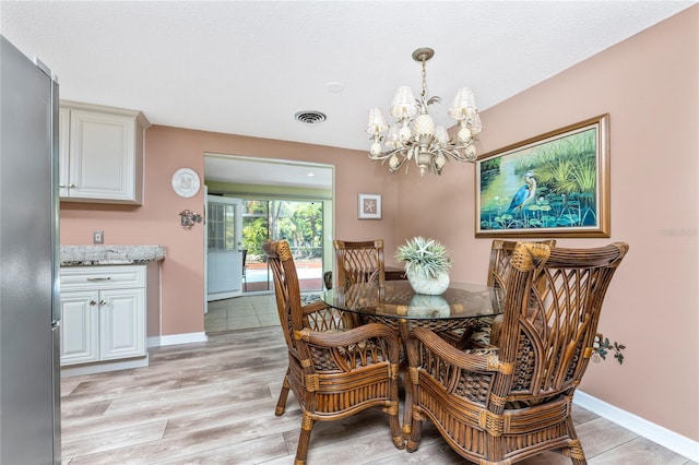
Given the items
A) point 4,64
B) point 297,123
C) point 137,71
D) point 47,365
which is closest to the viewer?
point 4,64

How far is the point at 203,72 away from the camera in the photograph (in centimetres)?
214

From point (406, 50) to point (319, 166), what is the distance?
2.12 meters

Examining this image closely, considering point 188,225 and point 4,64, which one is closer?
point 4,64

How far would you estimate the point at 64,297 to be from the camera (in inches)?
92.7

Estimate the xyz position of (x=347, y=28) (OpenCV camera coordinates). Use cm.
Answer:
(-1, -114, 167)

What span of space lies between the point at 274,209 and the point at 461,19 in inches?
217

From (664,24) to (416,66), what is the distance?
1326mm

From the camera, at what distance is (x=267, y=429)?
173 centimetres

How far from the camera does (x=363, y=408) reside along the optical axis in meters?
1.50

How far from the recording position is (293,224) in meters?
6.84

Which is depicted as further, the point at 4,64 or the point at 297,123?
the point at 297,123

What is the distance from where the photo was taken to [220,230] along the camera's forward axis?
5.60 meters

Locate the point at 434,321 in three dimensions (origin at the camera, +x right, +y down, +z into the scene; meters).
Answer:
(0.41, 0.44, 1.46)

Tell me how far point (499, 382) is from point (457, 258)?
2.20m

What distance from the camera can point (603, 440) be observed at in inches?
64.8

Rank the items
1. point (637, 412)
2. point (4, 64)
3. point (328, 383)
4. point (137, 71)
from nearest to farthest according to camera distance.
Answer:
point (4, 64)
point (328, 383)
point (637, 412)
point (137, 71)

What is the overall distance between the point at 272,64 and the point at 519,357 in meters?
2.18

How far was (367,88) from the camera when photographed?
2.35 metres

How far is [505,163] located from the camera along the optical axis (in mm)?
2562

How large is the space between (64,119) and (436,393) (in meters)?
3.50

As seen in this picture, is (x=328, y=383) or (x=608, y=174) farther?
(x=608, y=174)

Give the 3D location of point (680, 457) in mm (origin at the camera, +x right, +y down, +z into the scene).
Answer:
(1691, 1151, 1521)
